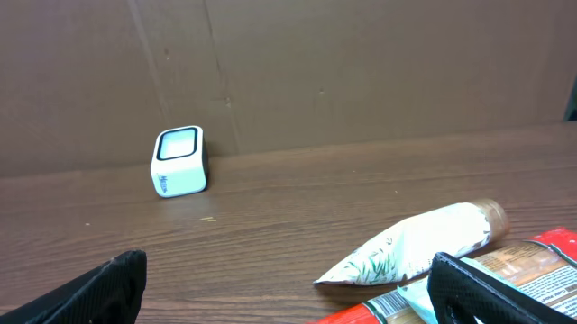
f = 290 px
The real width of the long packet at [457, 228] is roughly 5.7 cm.
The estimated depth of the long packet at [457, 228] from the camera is 29.6 cm.
